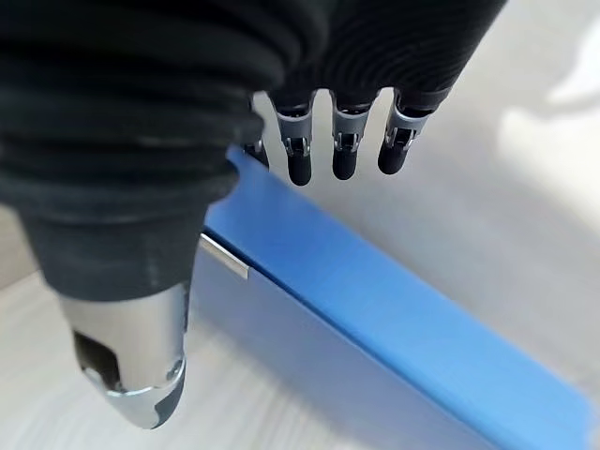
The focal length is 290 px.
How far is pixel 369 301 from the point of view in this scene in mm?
115

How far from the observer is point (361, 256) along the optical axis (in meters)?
0.123

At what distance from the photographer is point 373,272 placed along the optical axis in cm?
12.1

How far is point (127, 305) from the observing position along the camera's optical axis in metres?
0.057

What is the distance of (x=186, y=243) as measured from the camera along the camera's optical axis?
5.9 centimetres

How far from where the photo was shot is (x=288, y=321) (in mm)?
140

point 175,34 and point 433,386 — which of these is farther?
point 433,386

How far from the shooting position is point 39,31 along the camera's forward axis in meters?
0.035

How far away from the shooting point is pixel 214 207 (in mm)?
122

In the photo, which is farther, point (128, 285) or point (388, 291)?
point (388, 291)

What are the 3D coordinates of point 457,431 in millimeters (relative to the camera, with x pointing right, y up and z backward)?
(64, -72, -111)

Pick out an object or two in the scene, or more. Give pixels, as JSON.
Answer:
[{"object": "brighter blue folder", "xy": [394, 320]}]

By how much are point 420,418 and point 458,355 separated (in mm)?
35

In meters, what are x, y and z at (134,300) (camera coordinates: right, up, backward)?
(-0.029, -0.012, -0.057)

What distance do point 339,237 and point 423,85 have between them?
60 mm

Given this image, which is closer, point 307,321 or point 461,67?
point 461,67

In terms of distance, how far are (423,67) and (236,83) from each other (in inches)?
2.18
